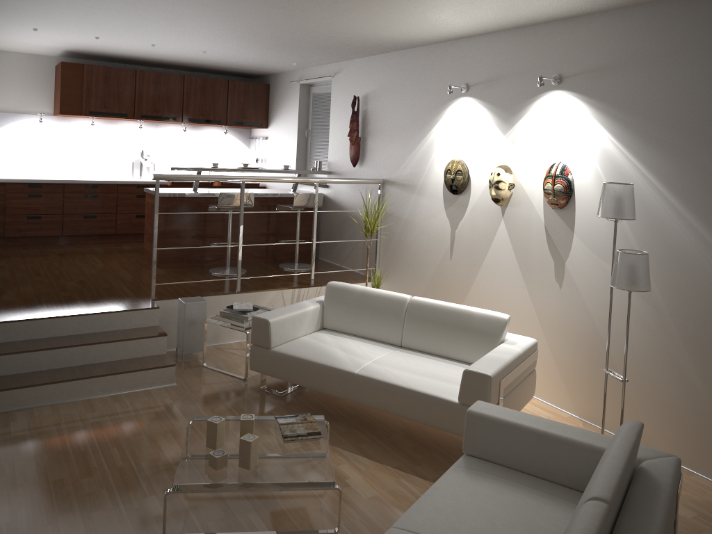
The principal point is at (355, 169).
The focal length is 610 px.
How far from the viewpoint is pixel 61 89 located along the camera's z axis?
733cm

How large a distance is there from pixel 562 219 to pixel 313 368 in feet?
6.68

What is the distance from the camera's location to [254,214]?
690 centimetres

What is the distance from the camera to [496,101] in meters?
4.95

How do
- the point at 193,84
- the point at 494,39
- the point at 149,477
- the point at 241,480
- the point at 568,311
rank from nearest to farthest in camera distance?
the point at 241,480
the point at 149,477
the point at 568,311
the point at 494,39
the point at 193,84

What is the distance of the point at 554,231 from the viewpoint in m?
4.43

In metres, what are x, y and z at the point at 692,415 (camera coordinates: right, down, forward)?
(1.97, 1.44, 3.55)

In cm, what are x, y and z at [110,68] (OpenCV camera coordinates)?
(-306, -126, 759)

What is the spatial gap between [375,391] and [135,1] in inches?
128

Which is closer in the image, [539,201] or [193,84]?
[539,201]

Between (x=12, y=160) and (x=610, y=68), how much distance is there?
275 inches

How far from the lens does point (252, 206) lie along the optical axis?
6.25m

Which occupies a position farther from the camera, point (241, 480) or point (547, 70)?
point (547, 70)

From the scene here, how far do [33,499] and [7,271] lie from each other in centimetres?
345

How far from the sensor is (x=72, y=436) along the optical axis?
3.61 meters

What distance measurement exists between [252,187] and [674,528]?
22.9ft

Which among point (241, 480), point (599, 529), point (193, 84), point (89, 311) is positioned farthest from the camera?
point (193, 84)

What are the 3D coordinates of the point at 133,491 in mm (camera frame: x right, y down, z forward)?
(-1119, 1624, 3067)

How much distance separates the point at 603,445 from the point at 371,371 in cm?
158

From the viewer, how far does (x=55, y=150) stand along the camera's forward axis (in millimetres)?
7877

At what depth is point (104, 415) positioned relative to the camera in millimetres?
3900

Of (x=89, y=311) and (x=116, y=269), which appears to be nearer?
(x=89, y=311)

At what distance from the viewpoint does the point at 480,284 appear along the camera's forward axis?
5.06 m
